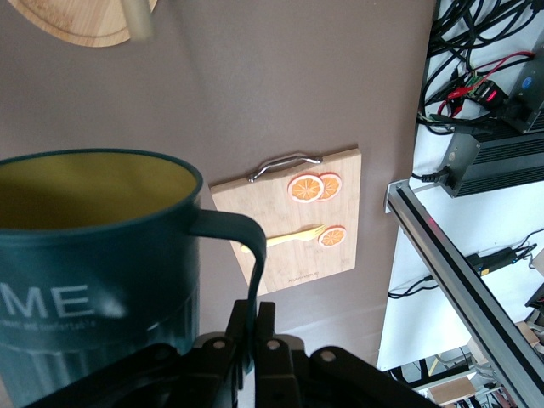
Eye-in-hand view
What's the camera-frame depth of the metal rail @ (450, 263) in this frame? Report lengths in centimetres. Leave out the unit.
47.9
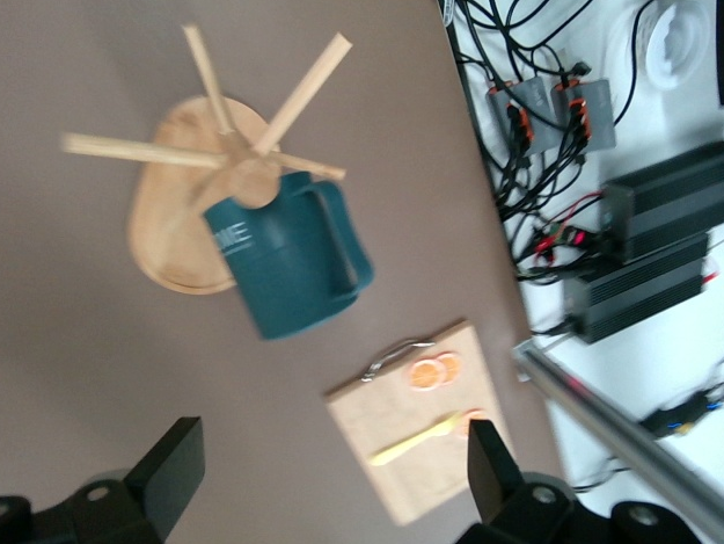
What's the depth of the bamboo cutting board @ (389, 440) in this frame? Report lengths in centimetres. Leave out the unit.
69.4
